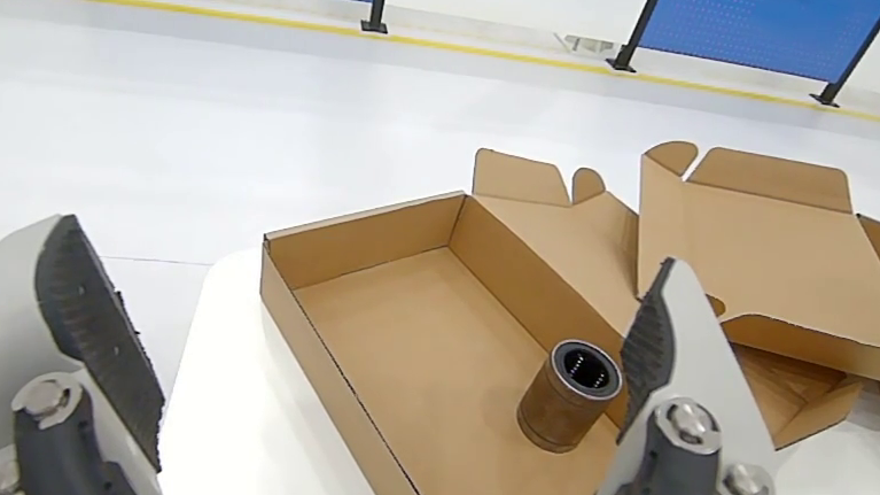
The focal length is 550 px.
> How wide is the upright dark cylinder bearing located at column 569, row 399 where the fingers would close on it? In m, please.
0.049 m
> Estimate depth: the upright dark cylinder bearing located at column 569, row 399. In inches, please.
14.4 in
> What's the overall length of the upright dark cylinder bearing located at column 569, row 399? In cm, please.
8.4 cm
